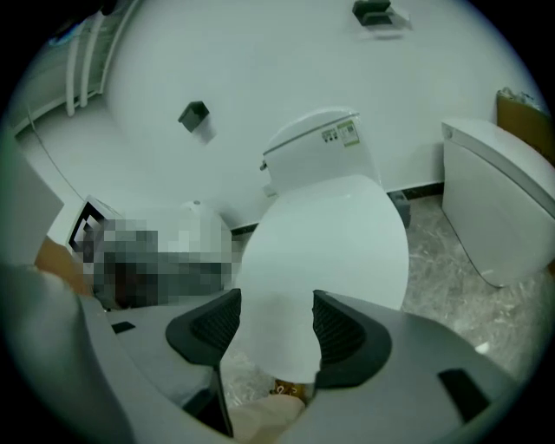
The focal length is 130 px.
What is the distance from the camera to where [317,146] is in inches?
15.12

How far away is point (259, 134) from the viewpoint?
0.682 meters

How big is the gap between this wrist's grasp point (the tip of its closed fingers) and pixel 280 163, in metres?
0.455

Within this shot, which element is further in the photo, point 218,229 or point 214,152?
point 218,229

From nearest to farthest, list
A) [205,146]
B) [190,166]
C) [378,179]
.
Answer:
[378,179]
[205,146]
[190,166]

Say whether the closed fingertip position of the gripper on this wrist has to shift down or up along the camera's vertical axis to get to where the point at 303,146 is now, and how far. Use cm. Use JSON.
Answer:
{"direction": "up", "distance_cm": 31.1}

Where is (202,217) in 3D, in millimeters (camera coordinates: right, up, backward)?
(-548, 42, -880)

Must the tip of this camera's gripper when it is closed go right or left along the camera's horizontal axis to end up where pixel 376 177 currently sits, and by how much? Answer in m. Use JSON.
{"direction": "right", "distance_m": 0.317}

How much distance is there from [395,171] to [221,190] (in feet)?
4.139

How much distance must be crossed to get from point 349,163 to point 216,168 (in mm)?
926

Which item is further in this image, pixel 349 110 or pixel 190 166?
pixel 190 166

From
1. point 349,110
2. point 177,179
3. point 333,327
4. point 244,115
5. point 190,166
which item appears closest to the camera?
point 333,327

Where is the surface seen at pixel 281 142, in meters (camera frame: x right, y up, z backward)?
(0.014, 0.285, -0.421)

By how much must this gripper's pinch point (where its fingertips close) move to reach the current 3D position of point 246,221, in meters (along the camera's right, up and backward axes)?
(-0.291, 0.066, -1.142)

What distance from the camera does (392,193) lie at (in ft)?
2.114

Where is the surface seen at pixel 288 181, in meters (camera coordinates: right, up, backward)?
(0.043, 0.161, -0.496)

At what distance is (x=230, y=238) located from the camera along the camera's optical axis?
1073 mm

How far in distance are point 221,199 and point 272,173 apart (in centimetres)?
79.6

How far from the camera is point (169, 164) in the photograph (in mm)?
994

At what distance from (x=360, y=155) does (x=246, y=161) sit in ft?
2.314

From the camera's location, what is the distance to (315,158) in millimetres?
409

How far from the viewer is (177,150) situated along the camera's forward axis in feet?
2.856

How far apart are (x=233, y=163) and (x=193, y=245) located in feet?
2.082

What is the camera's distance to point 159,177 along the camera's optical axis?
3.777 feet

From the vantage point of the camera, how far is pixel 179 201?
1.343m

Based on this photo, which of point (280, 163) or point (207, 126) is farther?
point (207, 126)

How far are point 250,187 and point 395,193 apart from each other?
39.00 inches
